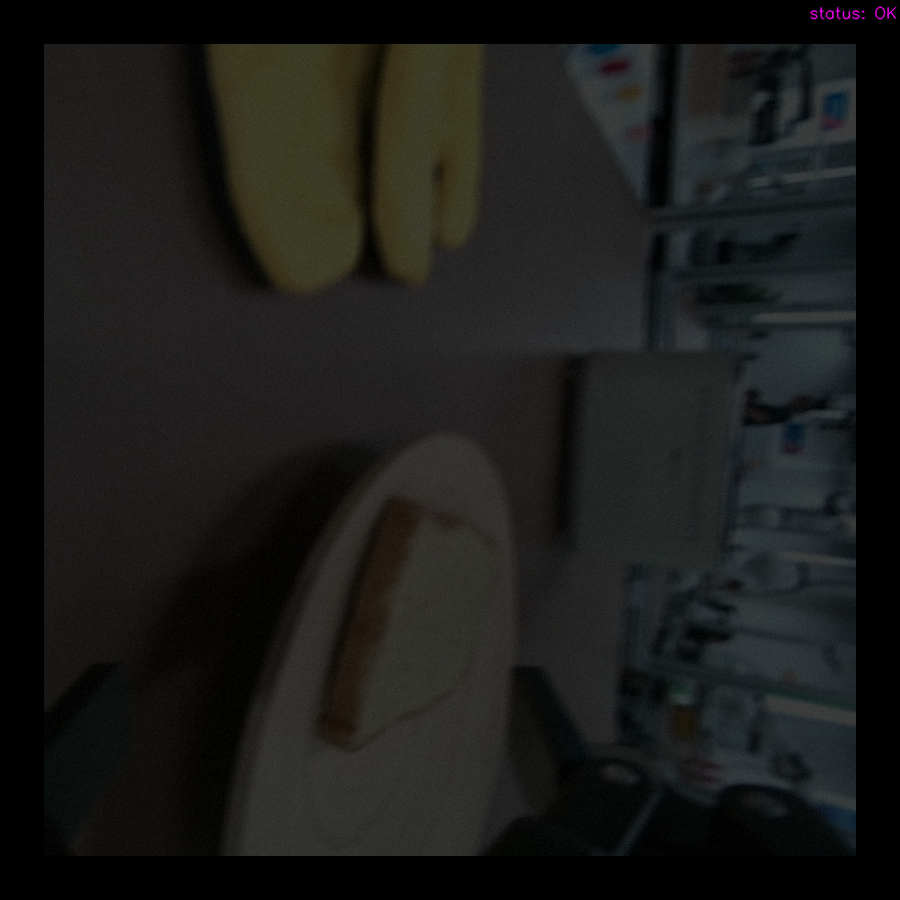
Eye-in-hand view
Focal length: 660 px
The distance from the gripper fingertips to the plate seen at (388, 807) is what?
233 mm
